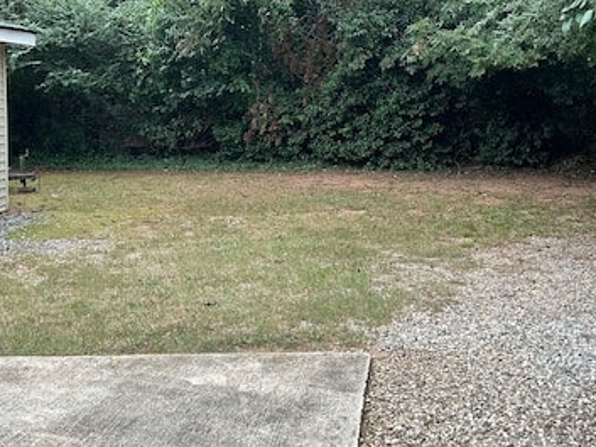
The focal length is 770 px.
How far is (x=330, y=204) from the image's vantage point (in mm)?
9268

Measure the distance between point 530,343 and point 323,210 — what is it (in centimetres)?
497

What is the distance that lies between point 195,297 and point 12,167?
9.32m

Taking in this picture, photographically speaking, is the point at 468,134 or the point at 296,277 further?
the point at 468,134

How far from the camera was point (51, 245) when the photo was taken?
22.9 ft

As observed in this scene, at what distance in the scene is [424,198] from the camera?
9.82 metres

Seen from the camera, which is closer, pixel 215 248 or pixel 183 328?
pixel 183 328

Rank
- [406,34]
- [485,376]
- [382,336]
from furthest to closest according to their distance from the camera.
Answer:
[406,34] → [382,336] → [485,376]

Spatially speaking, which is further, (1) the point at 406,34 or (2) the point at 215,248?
(1) the point at 406,34

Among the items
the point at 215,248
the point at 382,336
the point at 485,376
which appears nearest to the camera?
the point at 485,376

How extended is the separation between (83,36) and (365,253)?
7.78m

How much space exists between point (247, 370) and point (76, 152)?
10782 mm

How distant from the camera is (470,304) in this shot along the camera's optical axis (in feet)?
16.1

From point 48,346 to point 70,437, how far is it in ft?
4.00

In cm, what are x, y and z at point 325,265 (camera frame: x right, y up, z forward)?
(21, -32, 600)

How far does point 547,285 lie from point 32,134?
10.6 meters

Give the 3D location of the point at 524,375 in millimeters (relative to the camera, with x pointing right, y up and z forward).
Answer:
(1072, -718, 3630)

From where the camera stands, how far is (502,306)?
4850mm

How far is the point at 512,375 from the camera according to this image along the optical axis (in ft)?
11.9

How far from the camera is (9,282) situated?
5645mm

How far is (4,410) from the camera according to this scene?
11.0ft

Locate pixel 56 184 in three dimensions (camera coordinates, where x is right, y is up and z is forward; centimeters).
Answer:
(-339, 57, 1122)

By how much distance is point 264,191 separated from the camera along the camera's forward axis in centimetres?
1047
